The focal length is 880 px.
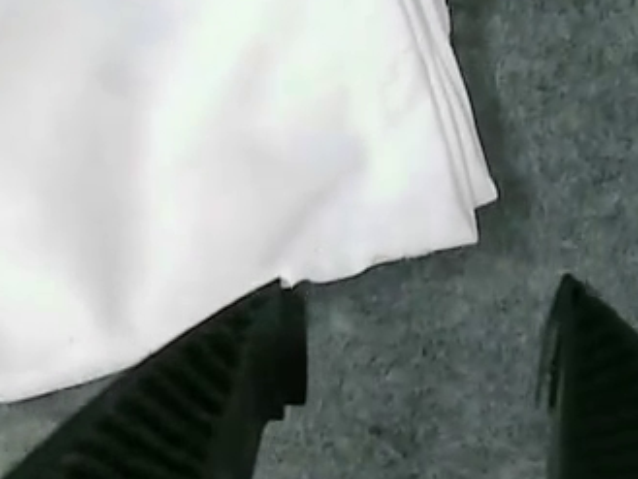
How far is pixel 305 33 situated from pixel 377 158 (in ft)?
0.122

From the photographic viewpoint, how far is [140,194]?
0.751ft

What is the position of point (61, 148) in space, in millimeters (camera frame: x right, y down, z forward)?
(-66, -24, 228)

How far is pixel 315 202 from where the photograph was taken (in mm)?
230

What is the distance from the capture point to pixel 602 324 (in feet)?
0.398

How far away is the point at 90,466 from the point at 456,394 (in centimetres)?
18.6

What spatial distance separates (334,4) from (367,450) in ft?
0.431

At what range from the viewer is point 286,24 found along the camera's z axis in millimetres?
226

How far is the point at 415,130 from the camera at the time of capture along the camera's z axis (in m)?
0.229

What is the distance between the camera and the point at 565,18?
0.260 m

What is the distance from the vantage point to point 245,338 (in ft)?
0.402

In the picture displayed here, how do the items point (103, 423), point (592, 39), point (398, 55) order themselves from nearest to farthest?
point (103, 423)
point (398, 55)
point (592, 39)

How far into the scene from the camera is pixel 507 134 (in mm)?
262

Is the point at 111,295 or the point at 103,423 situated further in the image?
the point at 111,295

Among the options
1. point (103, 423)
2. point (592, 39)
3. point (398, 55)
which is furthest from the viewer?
point (592, 39)

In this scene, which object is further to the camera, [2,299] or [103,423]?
[2,299]

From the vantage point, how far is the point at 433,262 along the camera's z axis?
264 mm

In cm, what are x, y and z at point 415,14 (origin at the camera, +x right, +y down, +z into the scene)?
(2.5, -5.9, 22.6)

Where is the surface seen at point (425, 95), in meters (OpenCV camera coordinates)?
(0.028, -0.038, 0.229)

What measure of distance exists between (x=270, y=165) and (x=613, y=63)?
4.45 inches

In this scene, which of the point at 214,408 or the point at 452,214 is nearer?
the point at 214,408

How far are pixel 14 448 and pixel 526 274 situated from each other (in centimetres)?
15.7

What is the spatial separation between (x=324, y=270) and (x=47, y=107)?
0.083m
